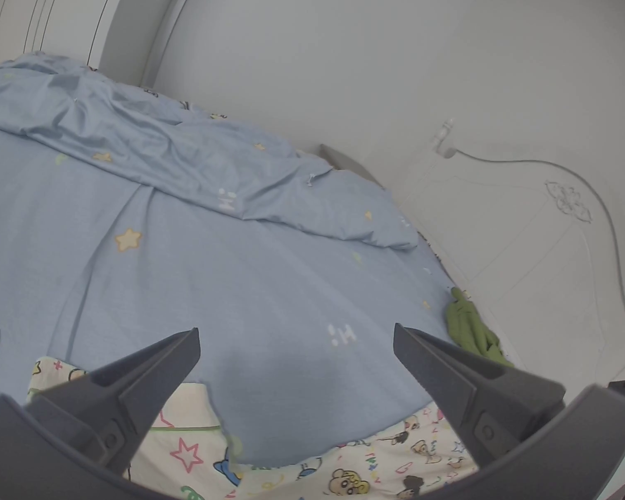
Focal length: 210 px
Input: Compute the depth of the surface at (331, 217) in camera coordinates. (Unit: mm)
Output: approximately 479 mm
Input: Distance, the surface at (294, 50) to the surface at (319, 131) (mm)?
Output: approximately 536 mm
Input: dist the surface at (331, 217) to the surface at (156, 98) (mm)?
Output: approximately 641 mm
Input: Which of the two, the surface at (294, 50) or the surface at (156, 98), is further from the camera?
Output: the surface at (294, 50)
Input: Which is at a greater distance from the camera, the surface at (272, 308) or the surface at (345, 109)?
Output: the surface at (345, 109)
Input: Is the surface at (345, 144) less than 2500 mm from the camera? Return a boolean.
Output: true
